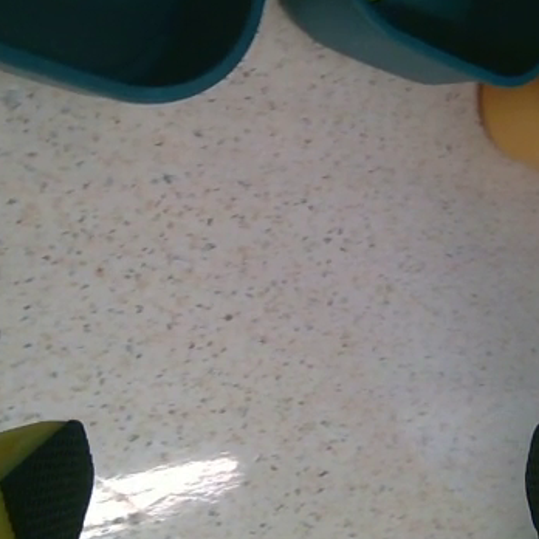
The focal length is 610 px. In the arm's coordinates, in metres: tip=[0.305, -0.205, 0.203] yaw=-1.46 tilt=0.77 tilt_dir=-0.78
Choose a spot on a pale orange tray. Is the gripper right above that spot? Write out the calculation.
Pale orange tray: pixel (522, 116)
Where the gripper would land: (35, 308)
Gap right in the image ≈ 0.268 m
Gap up in the image ≈ 0.099 m
Image right, in the arm's axes = (cos(yaw), sin(yaw)) = (cos(-1.46), sin(-1.46)) = (0.111, -0.994)
Image up, in the arm's axes = (-sin(yaw), cos(yaw)) = (0.994, 0.111)
Move = gap right × image right + gap up × image up = 0.268 × (0.111, -0.994) + 0.099 × (0.994, 0.111) = (0.128, -0.255) m
Target = tip + move = (0.305, -0.205) + (0.128, -0.255) = (0.433, -0.460) m
Distance to move = √(0.128² + (-0.255)²) = 0.285 m
Lined up (within 0.02 m)? 0.285 ≥ 0.02, so no
